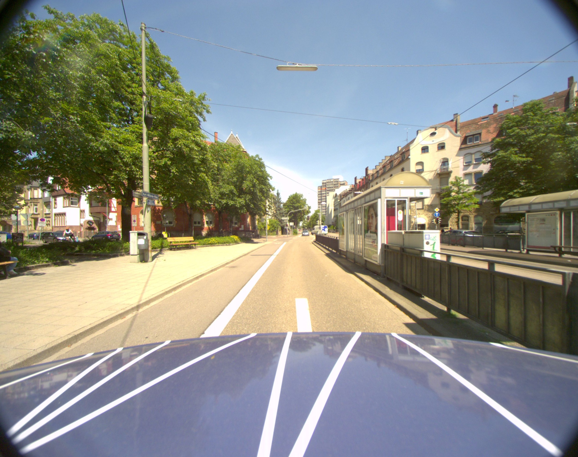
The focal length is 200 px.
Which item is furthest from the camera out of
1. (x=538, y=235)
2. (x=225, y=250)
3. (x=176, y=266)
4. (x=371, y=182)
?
(x=371, y=182)

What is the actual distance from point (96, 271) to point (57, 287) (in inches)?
80.2

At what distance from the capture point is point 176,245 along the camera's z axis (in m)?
13.9

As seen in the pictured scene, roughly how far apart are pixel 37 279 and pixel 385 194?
10.4 metres

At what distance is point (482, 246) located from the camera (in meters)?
13.1

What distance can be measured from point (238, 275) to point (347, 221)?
5.38 m

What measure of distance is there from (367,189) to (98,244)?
209 ft

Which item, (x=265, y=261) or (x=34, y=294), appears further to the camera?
(x=265, y=261)

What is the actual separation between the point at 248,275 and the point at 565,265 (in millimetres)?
12057

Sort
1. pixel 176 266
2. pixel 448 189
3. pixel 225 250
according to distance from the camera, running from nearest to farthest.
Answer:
pixel 176 266 → pixel 225 250 → pixel 448 189

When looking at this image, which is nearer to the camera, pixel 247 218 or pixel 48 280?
pixel 48 280

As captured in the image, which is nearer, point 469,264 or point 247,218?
point 469,264

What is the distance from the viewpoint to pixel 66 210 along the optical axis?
4114 centimetres

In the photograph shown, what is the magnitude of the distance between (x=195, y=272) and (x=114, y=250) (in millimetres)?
6272

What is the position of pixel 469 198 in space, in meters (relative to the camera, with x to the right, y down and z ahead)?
(28.06, -5.06, 31.66)

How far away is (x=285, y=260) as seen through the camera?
1097 cm

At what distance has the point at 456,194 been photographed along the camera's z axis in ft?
115

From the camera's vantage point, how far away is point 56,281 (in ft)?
19.4

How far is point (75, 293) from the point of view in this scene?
501cm

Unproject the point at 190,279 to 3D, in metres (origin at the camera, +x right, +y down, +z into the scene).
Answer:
(-3.24, 1.59, 6.59)

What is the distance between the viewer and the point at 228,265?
959cm

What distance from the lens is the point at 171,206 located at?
32.1 metres

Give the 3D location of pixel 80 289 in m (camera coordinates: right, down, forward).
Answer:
(-5.51, 1.53, 5.33)
